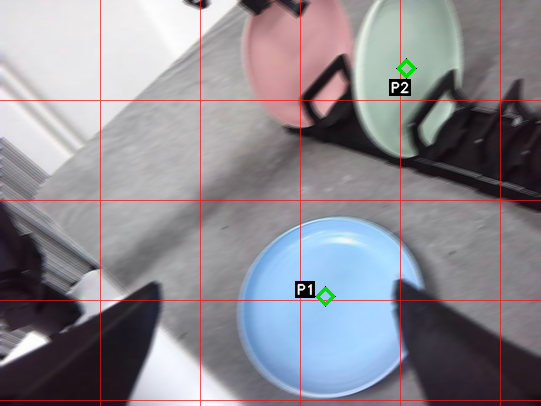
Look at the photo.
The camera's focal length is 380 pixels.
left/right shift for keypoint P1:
Right by 0.05m
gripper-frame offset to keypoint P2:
Right by 0.16m / up by 0.06m / forward by 0.39m
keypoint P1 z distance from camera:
0.43m
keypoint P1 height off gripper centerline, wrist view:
Down by 0.18m
